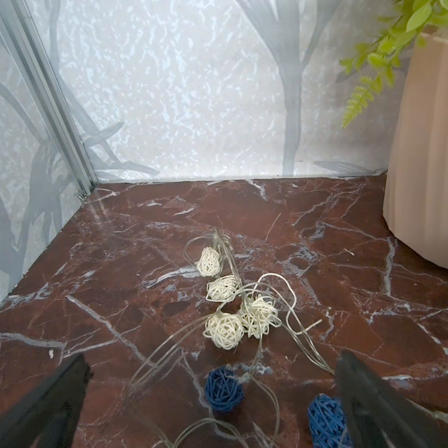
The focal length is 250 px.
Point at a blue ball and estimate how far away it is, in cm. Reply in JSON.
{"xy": [224, 391], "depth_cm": 17.7}
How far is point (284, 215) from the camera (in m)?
0.346
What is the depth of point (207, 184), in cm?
42.7
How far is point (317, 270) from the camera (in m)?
0.273
